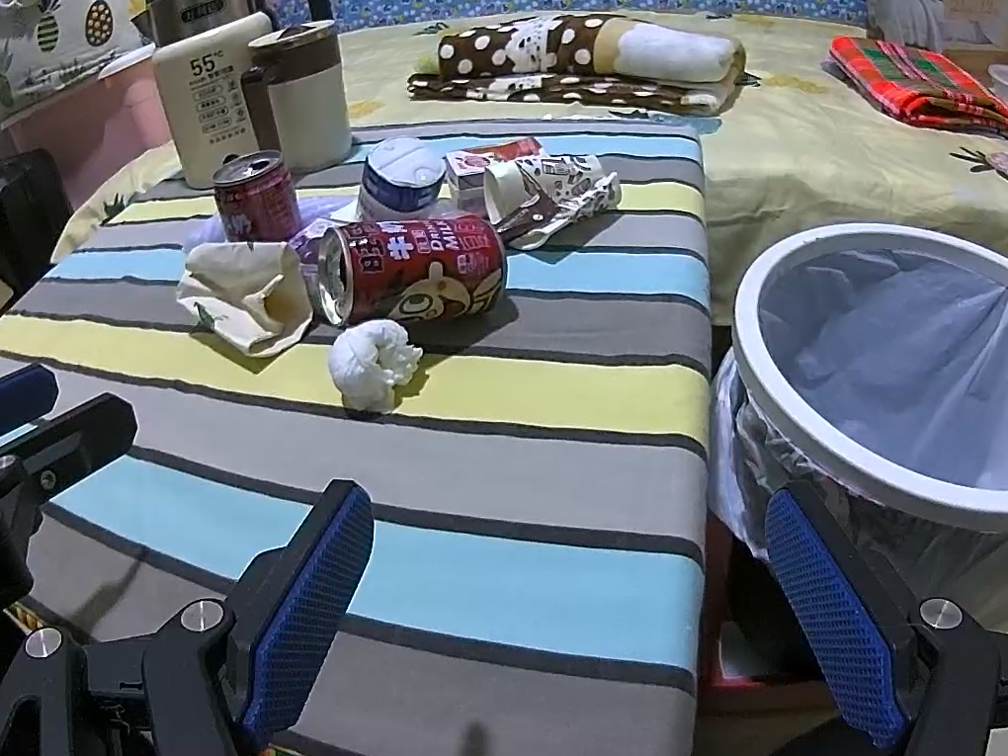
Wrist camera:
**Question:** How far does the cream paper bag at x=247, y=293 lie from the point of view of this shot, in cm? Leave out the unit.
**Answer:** 32.1

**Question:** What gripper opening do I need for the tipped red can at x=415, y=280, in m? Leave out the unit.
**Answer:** 0.050

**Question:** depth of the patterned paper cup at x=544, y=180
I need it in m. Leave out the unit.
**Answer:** 0.394

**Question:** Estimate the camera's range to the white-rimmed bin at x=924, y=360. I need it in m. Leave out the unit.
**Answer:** 0.379

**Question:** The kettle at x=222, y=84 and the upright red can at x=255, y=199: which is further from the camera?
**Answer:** kettle

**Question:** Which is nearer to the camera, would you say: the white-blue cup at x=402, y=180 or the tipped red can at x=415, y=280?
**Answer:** tipped red can

